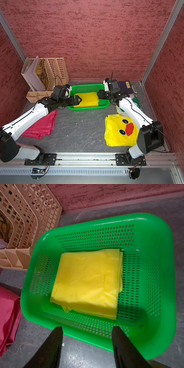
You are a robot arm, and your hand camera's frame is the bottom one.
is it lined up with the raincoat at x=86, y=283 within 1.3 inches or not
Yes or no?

No

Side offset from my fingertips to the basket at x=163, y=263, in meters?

0.139 meters to the right

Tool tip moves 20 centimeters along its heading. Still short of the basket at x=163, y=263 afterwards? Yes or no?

No

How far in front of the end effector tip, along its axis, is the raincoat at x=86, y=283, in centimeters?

About 20.9 centimeters

